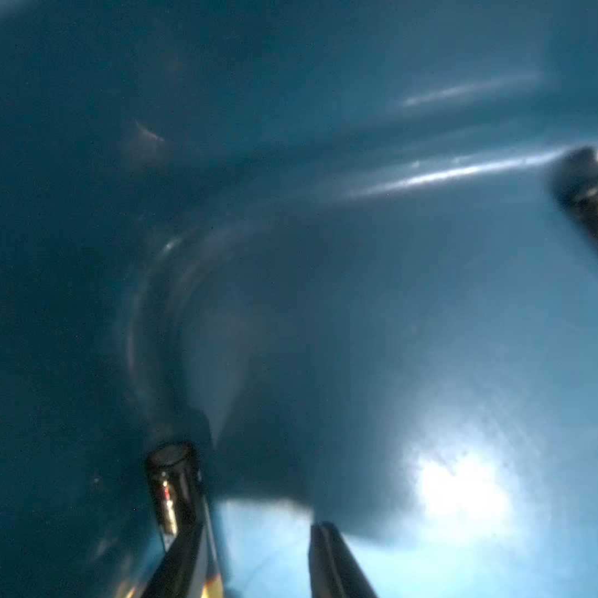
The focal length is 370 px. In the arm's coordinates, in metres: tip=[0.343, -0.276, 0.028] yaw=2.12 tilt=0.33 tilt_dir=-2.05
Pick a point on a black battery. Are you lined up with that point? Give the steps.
Black battery: at (173, 487)
Spot straight below the gripper: (271, 521)
Gap right in the picture ≈ -0.023 m
Gap up in the picture ≈ 0.015 m
Picture right, in the arm's axes = (cos(yaw), sin(yaw)) = (cos(2.12), sin(2.12)) = (-0.522, 0.853)
Picture up, in the arm's axes = (-sin(yaw), cos(yaw)) = (-0.853, -0.522)
Move = gap right · picture right + gap up · picture up = -0.023 · (-0.522, 0.853) + 0.015 · (-0.853, -0.522) = (-0.001, -0.027) m
Goal = tip + move = (0.343, -0.276) + (-0.001, -0.027) = (0.342, -0.303) m
Distance to move = √((-0.001)² + (-0.027)²) = 0.027 m
Lined up (within 0.02 m)? 0.027 ≥ 0.02, so no
